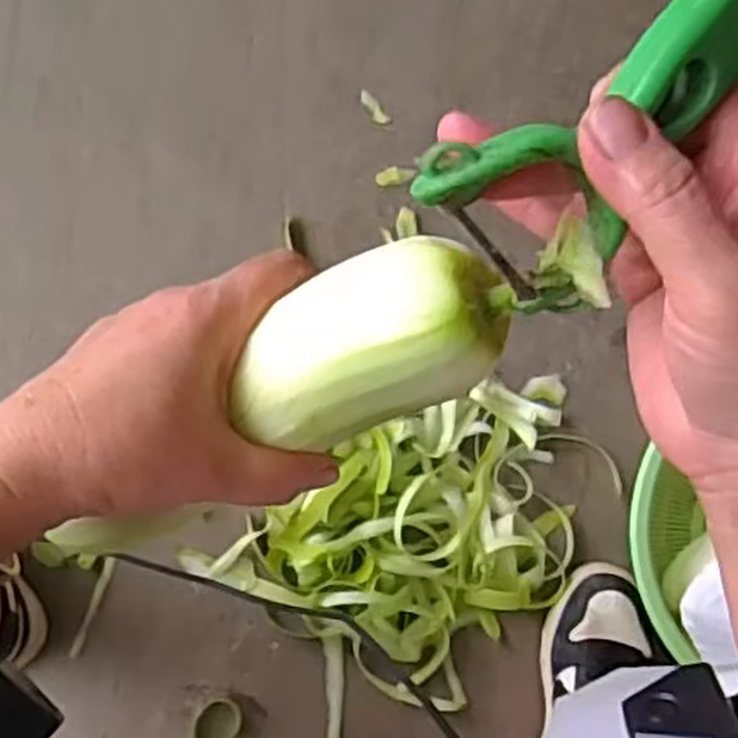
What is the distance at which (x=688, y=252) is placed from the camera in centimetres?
23.9

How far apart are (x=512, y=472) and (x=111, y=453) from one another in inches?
21.32

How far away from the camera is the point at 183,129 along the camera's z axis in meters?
0.820

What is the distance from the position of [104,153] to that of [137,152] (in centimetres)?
2.7

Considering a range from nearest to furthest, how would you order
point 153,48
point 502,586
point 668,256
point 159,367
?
1. point 668,256
2. point 159,367
3. point 502,586
4. point 153,48

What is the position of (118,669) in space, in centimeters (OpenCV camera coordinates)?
(-20.4, 24.6, 74.0)

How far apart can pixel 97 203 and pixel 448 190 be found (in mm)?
604

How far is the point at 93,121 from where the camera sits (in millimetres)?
808

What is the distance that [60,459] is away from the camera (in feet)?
0.933

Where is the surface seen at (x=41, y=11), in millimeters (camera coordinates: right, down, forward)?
(-278, -299, 822)

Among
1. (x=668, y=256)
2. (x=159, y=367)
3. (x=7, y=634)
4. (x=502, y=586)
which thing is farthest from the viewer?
(x=502, y=586)

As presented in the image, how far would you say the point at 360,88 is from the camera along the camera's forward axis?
0.840 m

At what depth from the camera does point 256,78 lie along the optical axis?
0.835 m

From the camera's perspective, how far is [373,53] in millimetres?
846

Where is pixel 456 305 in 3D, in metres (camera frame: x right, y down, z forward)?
(0.027, -0.018, 0.289)

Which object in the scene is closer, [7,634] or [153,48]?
[7,634]

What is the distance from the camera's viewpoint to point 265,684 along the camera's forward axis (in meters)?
0.747

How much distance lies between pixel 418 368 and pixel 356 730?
1.789ft

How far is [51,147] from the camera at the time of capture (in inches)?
31.43

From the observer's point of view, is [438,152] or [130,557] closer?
[438,152]

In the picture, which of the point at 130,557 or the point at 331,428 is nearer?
the point at 331,428

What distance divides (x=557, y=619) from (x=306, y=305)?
1.729 ft

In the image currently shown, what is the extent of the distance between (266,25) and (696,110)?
64.6 centimetres
